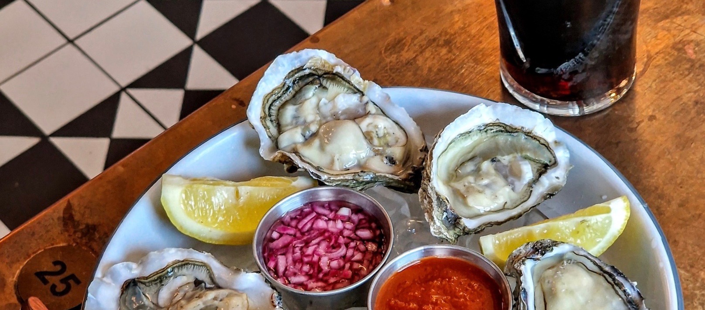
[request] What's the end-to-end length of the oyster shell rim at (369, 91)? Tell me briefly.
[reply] Approximately 89mm.
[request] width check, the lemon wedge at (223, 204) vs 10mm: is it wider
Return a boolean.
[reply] true
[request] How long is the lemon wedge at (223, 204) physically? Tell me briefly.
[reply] I make the lemon wedge at (223, 204) about 71mm.
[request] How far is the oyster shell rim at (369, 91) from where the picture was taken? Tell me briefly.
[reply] Looks like 473mm.
